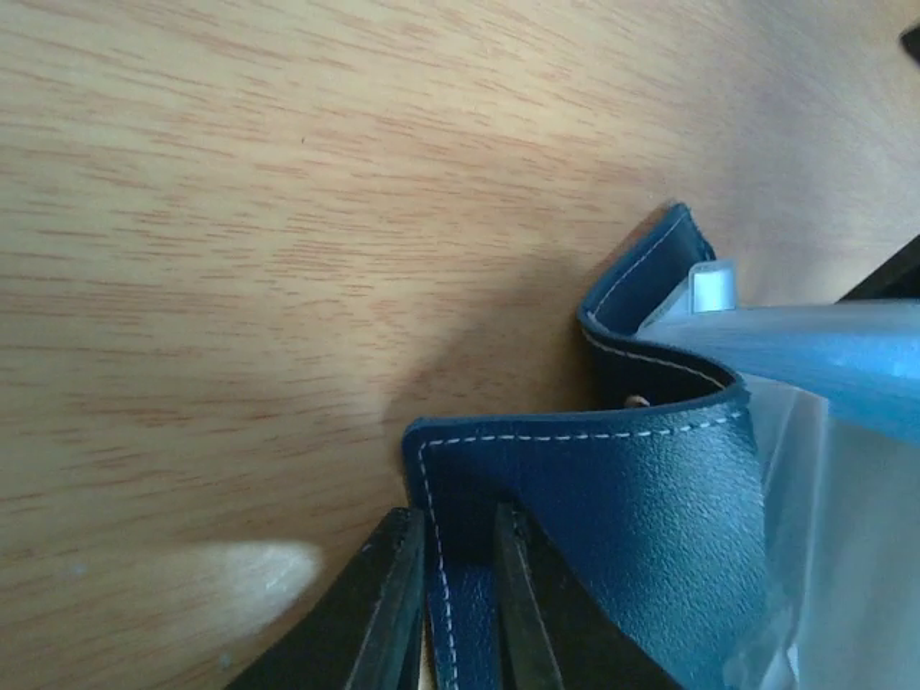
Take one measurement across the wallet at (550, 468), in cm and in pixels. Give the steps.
Actual span ≈ 5.7 cm
Edges: (410, 489), (752, 439)
Span in pixels = √((752 − 410)² + (489 − 439)²) = 346 px
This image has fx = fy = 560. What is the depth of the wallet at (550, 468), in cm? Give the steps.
Depth = focal length × actual span / span in pixels = 560 × 5.7 / 346 = 9.2 cm
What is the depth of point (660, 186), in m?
0.152
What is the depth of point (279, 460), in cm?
8.4
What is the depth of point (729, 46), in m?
0.178
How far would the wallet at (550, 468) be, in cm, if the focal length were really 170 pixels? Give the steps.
Depth = focal length × actual span / span in pixels = 170 × 5.7 / 346 = 2.8 cm
